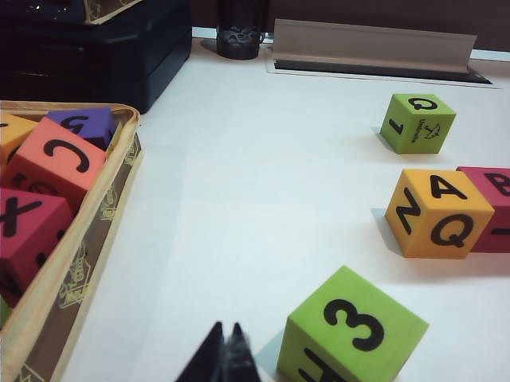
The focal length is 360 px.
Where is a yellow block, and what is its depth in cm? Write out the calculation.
Pixel: (438, 214)
Edge pixels: (438, 257), (440, 170)
Size in the image = sqrt((440 - 438)^2 + (257 - 170)^2) = 87 px
Physical size ≈ 6.8 cm
Depth = focal length * physical size / size in the image = 360 * 6.8 / 87 = 28.1 cm
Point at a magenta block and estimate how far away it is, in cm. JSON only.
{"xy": [491, 181], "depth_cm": 28.7}
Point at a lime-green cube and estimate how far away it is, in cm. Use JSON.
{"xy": [349, 333], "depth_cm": 17.1}
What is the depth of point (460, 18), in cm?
66.4
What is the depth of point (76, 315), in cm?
21.5
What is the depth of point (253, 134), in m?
0.42
